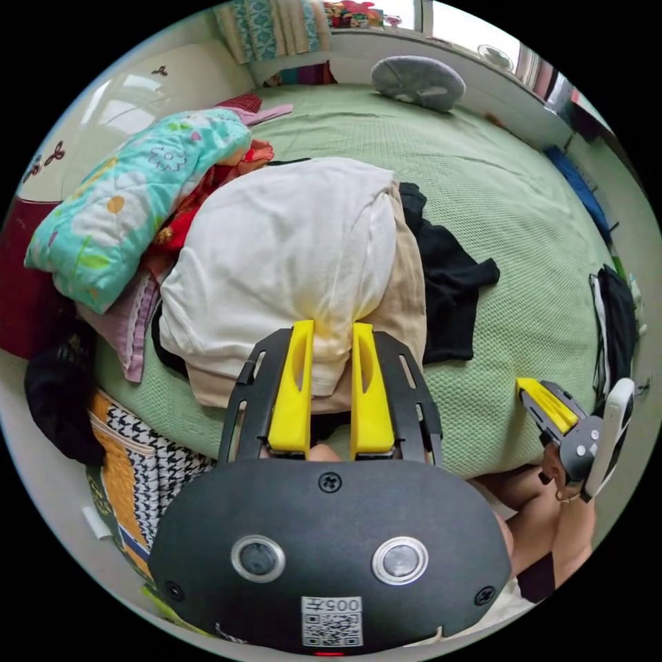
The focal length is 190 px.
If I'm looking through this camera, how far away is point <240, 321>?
Around 0.220 metres.
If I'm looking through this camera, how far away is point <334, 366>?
Around 0.211 metres.
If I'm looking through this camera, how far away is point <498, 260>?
Around 0.290 metres.
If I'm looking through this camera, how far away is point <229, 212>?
Around 0.253 metres.
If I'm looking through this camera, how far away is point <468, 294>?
Around 0.274 metres.
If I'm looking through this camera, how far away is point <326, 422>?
Around 0.250 metres.
